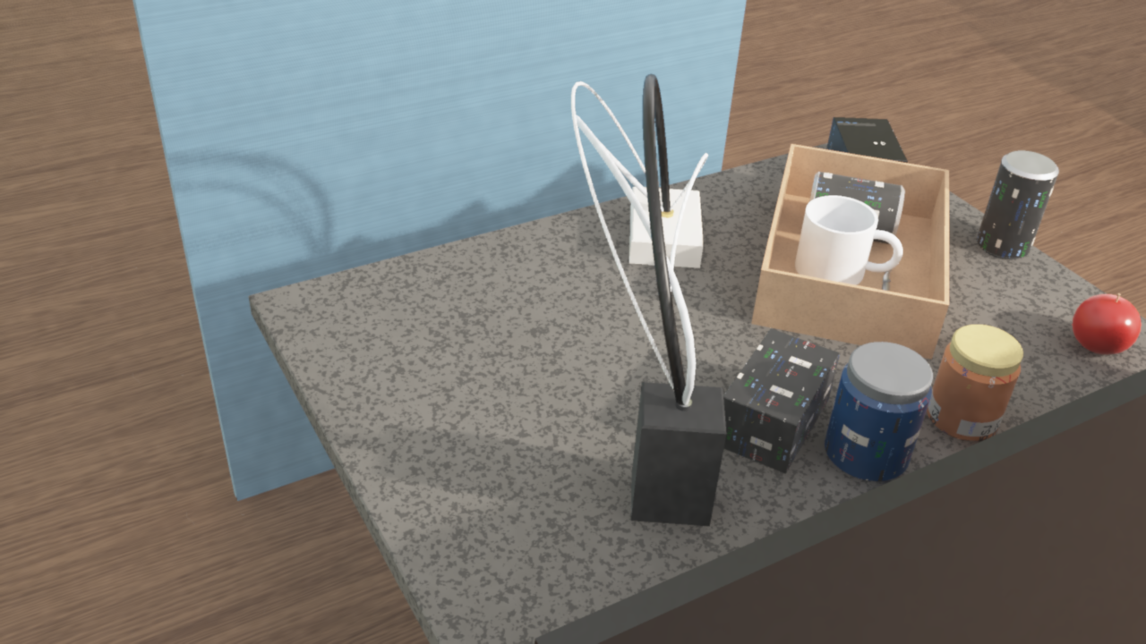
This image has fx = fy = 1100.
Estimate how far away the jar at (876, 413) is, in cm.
104.5
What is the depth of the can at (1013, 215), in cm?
131.6
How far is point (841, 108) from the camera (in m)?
3.119
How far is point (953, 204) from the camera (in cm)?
148.1
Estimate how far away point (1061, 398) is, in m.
1.174
